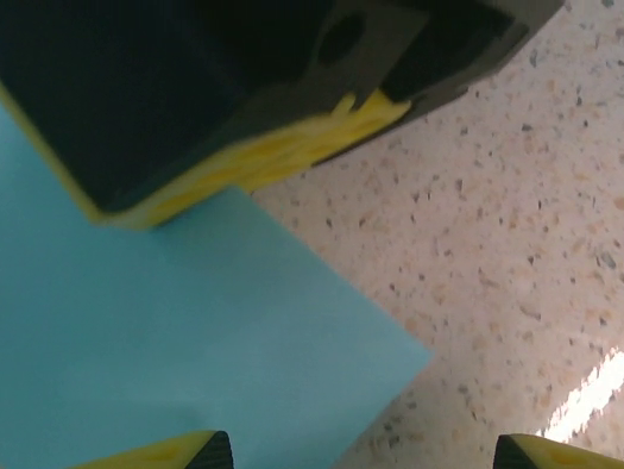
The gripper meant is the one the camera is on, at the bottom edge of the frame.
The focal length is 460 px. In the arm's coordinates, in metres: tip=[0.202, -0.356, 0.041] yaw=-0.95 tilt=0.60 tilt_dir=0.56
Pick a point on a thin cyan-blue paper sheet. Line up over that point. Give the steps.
Thin cyan-blue paper sheet: at (123, 339)
Where the gripper would land: (359, 430)
Error right in the picture ≈ -0.061 m
Error up in the picture ≈ 0.023 m
Picture right, in the arm's axes = (cos(yaw), sin(yaw)) = (cos(-0.95), sin(-0.95)) = (0.582, -0.813)
Picture up, in the arm's axes = (-sin(yaw), cos(yaw)) = (0.813, 0.582)
Move = error right × picture right + error up × picture up = -0.061 × (0.582, -0.813) + 0.023 × (0.813, 0.582) = (-0.017, 0.063) m
Goal = tip + move = (0.202, -0.356) + (-0.017, 0.063) = (0.185, -0.293) m
Length of the move = √((-0.017)² + 0.063²) = 0.065 m
Lined up before the move (within 0.02 m)? 0.065 ≥ 0.02, so no
